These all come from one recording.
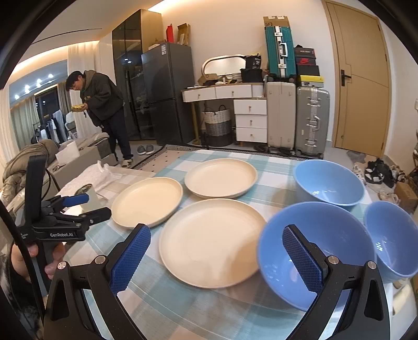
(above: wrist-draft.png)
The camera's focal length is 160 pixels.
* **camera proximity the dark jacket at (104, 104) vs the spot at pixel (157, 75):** The dark jacket at (104, 104).
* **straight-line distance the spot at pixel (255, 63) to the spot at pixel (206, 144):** 1.28 m.
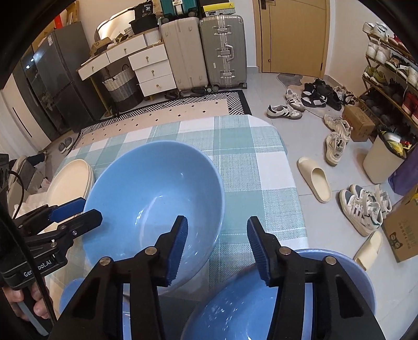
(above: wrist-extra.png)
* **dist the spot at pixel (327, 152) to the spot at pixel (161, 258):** 1.07 m.
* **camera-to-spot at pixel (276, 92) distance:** 1.37 m.
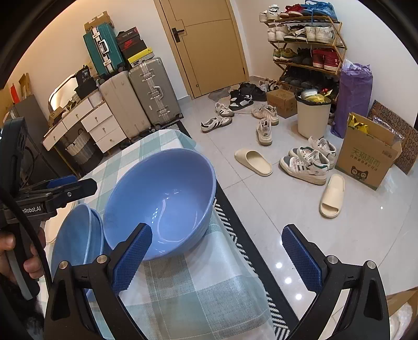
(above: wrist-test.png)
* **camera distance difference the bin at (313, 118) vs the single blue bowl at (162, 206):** 0.60 m.
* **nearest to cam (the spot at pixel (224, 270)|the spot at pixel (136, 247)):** The spot at pixel (136, 247).
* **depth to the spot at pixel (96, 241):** 0.16 m.
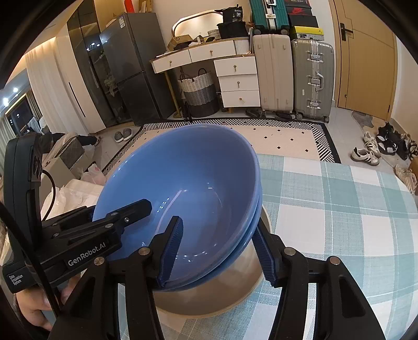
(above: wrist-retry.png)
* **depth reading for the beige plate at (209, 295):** 0.16 m.
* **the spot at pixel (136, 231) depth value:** 0.16 m.
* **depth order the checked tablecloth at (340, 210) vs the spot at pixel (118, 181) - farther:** The checked tablecloth at (340, 210).
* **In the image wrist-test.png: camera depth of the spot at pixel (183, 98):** 2.12 m.
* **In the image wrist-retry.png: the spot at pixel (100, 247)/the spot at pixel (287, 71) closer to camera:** The spot at pixel (100, 247).
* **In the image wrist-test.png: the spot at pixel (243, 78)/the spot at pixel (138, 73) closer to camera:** The spot at pixel (138, 73).
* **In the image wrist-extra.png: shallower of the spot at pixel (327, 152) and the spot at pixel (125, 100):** The spot at pixel (327, 152).
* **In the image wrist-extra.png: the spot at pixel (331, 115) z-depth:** 1.09 m.
